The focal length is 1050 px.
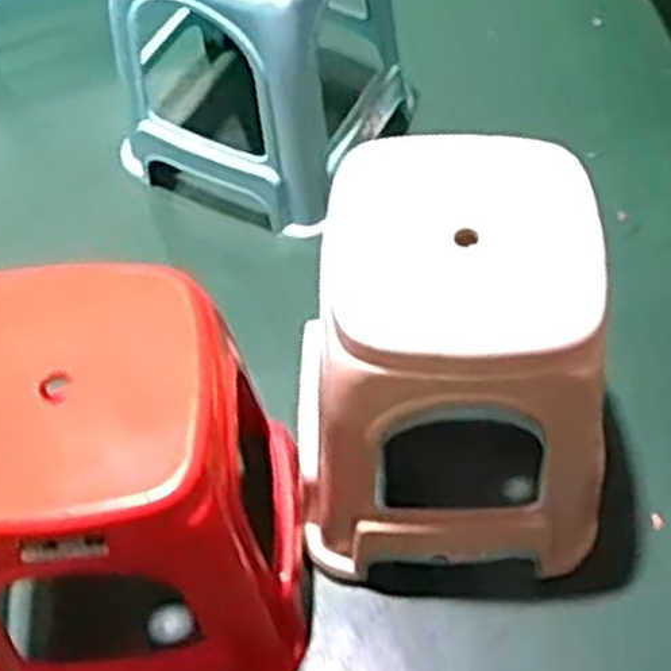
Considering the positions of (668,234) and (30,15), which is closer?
(668,234)

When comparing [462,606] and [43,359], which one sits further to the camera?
[462,606]

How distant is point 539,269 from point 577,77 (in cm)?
93.4

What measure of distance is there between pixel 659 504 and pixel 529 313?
1.674 feet

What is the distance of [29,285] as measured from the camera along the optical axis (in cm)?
108.9

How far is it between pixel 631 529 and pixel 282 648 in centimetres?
49.2

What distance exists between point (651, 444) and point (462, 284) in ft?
1.752

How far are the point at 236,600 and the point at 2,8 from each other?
1251 mm

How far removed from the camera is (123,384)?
3.554 feet

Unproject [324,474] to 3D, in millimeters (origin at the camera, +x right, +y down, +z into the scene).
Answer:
(-12, 173, 1315)

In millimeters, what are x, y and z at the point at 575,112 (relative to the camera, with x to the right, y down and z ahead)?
(434, -402, 1878)

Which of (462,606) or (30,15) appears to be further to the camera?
(30,15)

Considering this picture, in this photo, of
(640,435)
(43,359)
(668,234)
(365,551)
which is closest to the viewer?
(43,359)

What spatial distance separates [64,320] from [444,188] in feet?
1.394

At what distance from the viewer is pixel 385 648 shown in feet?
4.466

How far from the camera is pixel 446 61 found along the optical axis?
190.5cm

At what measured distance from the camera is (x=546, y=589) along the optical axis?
4.538 ft

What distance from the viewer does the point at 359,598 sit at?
1408 millimetres

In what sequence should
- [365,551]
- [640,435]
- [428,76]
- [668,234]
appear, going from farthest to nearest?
[428,76], [668,234], [640,435], [365,551]

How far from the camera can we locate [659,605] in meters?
1.358

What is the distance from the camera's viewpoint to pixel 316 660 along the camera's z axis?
1.364 m

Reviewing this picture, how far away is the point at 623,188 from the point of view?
5.628 feet

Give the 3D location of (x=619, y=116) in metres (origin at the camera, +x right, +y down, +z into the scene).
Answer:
(0.510, -0.394, 1.866)
